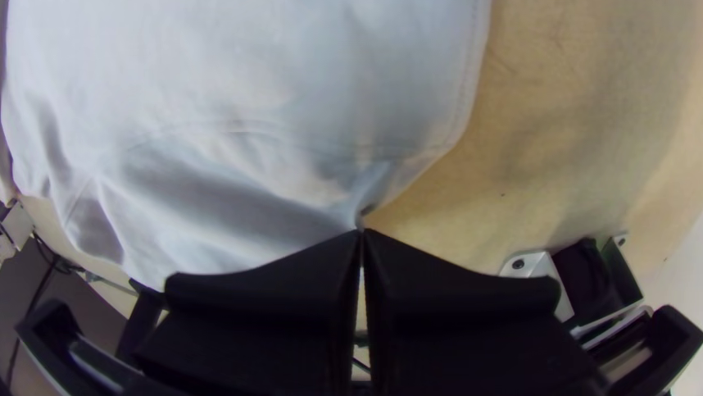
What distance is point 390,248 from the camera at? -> 7.8 centimetres
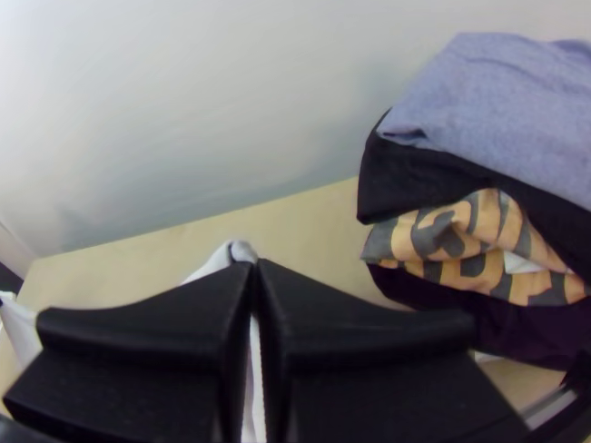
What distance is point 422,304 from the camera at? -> 23.8 centimetres
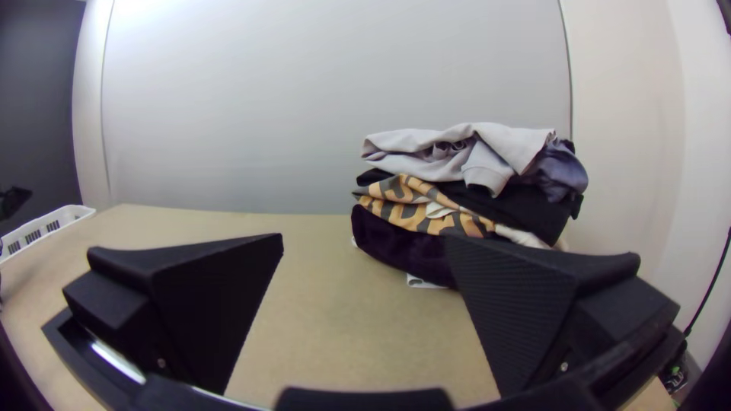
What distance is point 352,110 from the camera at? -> 64.6 centimetres
